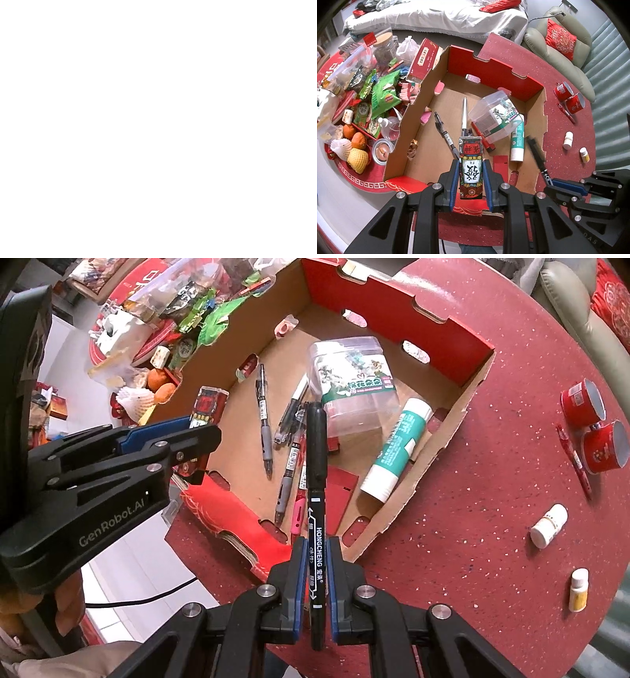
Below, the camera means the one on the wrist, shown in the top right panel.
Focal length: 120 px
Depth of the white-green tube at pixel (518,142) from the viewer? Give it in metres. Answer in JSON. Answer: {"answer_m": 0.244}
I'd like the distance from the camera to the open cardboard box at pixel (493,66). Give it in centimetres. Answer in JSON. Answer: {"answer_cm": 23.3}
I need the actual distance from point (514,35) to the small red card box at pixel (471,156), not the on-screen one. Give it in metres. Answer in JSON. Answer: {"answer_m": 1.051}
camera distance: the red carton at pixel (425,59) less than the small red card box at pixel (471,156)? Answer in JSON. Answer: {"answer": false}
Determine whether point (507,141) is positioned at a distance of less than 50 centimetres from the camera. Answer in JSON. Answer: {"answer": true}
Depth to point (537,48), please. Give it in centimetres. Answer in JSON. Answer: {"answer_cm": 65.4}
